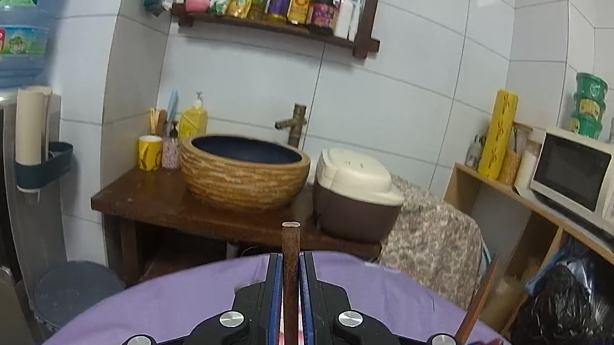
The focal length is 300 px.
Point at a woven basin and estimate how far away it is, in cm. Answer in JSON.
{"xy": [229, 171], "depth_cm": 70.6}
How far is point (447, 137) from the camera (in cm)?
116.7
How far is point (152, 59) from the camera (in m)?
0.895
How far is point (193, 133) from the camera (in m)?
1.013
